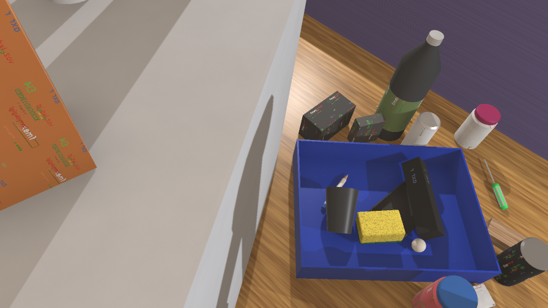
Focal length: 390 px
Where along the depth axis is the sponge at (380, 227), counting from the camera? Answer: 83 cm
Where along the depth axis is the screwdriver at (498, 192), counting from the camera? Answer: 95 cm
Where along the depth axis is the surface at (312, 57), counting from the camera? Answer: 117 cm
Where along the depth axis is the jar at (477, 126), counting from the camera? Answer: 96 cm
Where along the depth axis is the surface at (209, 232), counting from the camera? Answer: 27 cm
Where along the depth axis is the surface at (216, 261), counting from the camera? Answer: 33 cm
